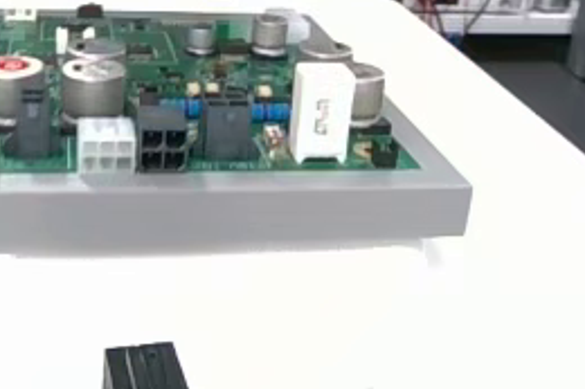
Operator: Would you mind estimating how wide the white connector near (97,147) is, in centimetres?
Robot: roughly 1.5 centimetres
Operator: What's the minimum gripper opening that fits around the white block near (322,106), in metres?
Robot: roughly 0.015 metres
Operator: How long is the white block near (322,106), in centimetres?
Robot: roughly 2.6 centimetres
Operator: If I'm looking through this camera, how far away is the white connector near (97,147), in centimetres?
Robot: roughly 22.6 centimetres
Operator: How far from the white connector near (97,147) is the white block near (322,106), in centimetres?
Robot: roughly 6.2 centimetres
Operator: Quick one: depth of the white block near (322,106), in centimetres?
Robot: roughly 24.2 centimetres
